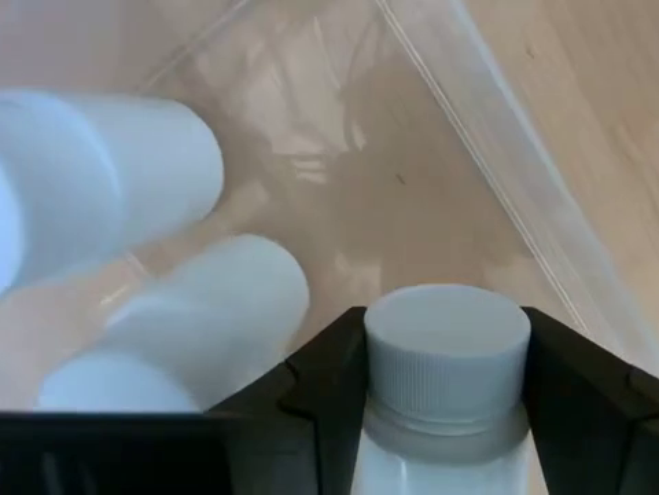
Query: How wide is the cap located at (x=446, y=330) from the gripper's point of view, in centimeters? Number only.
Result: 3.0
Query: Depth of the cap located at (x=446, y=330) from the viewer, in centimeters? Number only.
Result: 8.7
